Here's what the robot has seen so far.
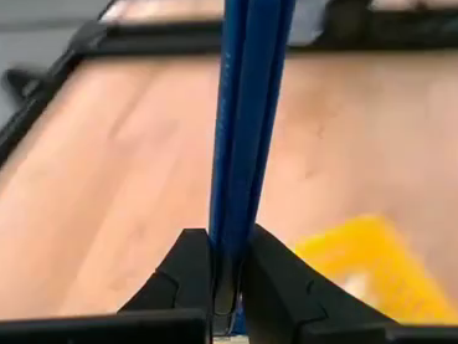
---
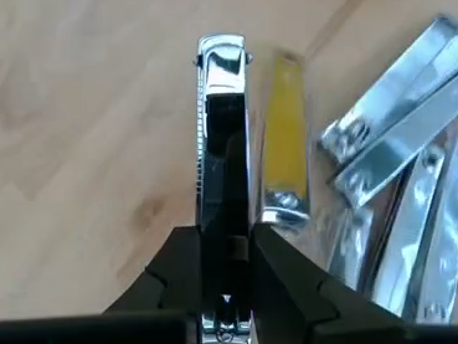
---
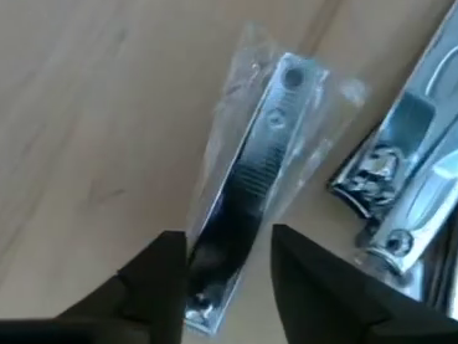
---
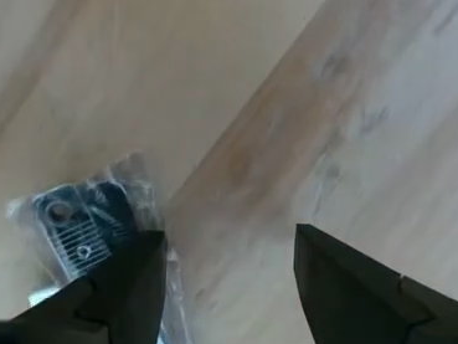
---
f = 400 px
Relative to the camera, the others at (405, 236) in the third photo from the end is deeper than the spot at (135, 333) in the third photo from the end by 0.128m.
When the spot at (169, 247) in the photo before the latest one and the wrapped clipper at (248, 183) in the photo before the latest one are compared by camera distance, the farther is the wrapped clipper at (248, 183) in the photo before the latest one.
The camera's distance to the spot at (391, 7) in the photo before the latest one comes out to 0.115m.
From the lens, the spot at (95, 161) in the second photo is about 0.161m away.
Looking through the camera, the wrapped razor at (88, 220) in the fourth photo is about 0.096m away.
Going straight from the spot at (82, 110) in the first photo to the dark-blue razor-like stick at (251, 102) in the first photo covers 0.452m.
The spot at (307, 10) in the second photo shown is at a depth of 0.163m.
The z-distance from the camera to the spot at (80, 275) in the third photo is 0.118m.
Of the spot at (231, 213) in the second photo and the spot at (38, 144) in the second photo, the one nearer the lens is the spot at (231, 213) in the second photo.
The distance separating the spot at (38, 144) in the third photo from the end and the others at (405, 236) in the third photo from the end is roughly 0.150m.
